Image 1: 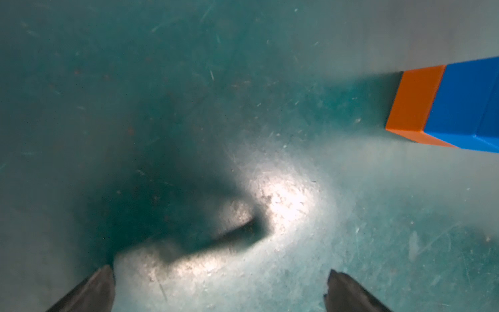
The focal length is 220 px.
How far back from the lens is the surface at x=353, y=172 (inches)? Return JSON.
{"estimate_in": 5.2}
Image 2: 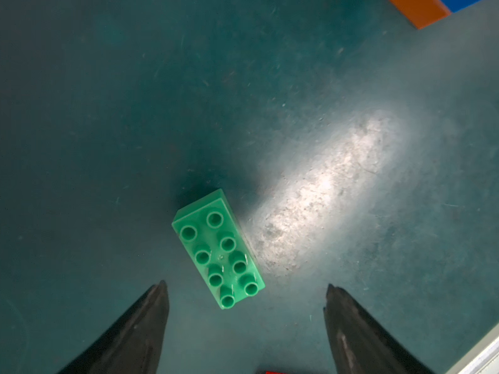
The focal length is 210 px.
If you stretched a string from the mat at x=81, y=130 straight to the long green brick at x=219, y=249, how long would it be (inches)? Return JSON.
{"estimate_in": 3.9}
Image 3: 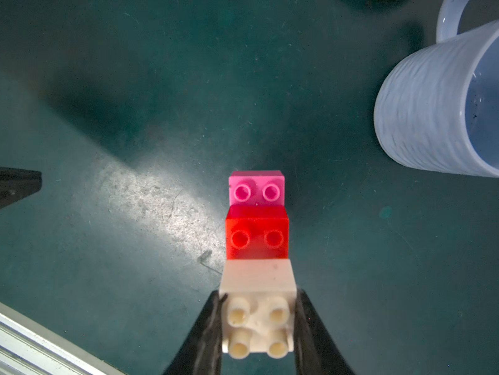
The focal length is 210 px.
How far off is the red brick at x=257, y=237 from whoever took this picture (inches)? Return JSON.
{"estimate_in": 3.9}
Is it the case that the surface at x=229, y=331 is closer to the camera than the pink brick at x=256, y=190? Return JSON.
{"estimate": true}
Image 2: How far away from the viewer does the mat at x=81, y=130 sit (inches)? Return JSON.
{"estimate_in": 4.5}
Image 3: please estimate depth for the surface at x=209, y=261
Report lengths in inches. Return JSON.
{"estimate_in": 9.4}
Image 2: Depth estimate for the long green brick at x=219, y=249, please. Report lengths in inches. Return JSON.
{"estimate_in": 4.8}
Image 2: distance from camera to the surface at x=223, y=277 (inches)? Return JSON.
{"estimate_in": 4.9}
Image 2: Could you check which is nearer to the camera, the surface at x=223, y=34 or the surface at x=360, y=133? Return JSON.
{"estimate": "surface at x=223, y=34"}
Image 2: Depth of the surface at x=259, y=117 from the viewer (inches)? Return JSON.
{"estimate_in": 4.9}
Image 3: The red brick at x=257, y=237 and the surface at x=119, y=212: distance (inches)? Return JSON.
{"estimate_in": 7.6}
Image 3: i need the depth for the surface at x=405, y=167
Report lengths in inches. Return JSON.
{"estimate_in": 8.5}
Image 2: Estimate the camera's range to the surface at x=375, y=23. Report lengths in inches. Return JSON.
{"estimate_in": 4.8}
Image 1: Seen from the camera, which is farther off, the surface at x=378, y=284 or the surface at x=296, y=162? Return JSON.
{"estimate": "surface at x=378, y=284"}
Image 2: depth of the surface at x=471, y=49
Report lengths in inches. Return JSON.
{"estimate_in": 5.2}
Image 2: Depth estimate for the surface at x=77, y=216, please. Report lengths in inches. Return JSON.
{"estimate_in": 5.0}
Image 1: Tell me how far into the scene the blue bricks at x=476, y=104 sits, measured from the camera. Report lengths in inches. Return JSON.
{"estimate_in": 4.1}
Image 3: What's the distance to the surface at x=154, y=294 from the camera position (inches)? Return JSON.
{"estimate_in": 9.8}
